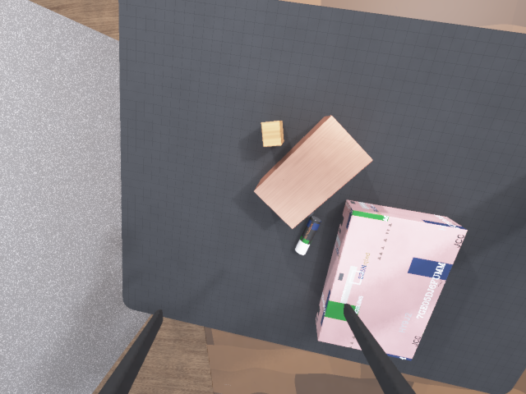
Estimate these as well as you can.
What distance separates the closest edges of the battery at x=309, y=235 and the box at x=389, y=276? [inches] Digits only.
1.0

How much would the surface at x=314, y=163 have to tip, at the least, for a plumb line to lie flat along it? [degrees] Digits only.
90

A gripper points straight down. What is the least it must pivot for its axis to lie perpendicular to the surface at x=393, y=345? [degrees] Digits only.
0

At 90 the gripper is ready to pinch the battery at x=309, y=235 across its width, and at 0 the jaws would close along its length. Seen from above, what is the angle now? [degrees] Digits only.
69

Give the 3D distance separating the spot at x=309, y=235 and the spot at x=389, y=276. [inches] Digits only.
3.9

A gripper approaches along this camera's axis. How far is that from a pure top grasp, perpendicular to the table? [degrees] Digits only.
18

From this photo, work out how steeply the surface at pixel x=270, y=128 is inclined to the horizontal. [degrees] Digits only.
0

